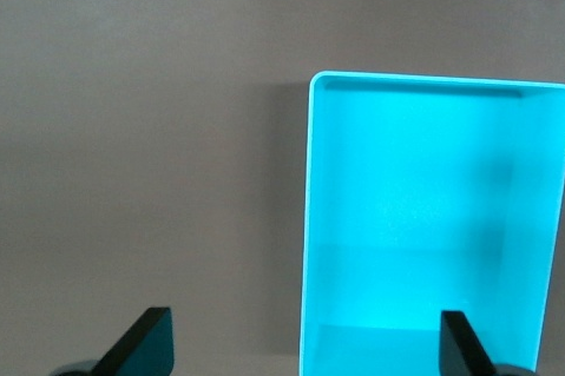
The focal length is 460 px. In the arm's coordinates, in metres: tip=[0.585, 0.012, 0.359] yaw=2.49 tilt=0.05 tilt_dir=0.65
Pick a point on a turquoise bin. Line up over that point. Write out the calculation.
Turquoise bin: pixel (431, 222)
Going straight down, the gripper lands at: (331, 156)
Error right in the image ≈ 0.113 m
Error up in the image ≈ -0.077 m
Image right, in the arm's axes = (cos(yaw), sin(yaw)) = (cos(2.49), sin(2.49)) = (-0.795, 0.606)
Image up, in the arm's axes = (-sin(yaw), cos(yaw)) = (-0.606, -0.795)
Move = error right × image right + error up × image up = 0.113 × (-0.795, 0.606) + (-0.077) × (-0.606, -0.795) = (-0.043, 0.130) m
Target = tip + move = (0.585, 0.012) + (-0.043, 0.130) = (0.542, 0.142) m
Length of the move = √((-0.043)² + 0.130²) = 0.137 m
Lined up before moving (within 0.02 m)? 0.137 ≥ 0.02, so no
